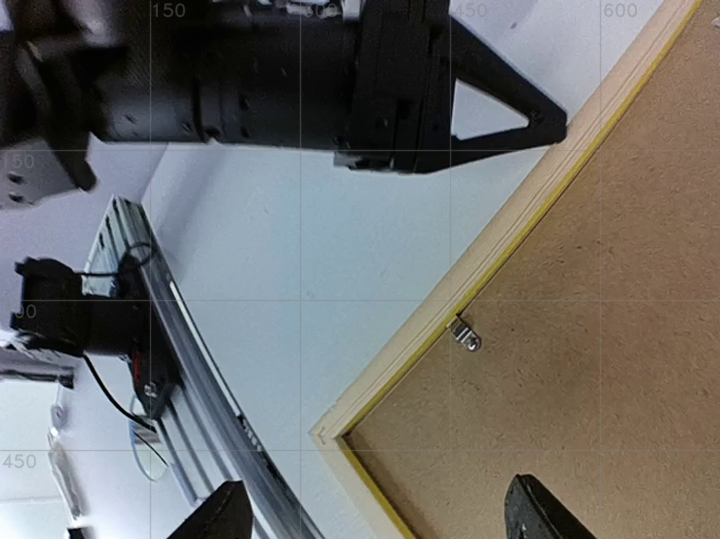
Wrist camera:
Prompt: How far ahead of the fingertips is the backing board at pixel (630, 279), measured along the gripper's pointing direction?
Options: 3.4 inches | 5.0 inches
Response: 3.4 inches

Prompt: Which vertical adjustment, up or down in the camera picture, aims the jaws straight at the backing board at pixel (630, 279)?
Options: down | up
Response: up

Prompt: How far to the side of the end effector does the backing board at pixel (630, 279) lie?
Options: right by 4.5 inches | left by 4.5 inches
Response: right by 4.5 inches

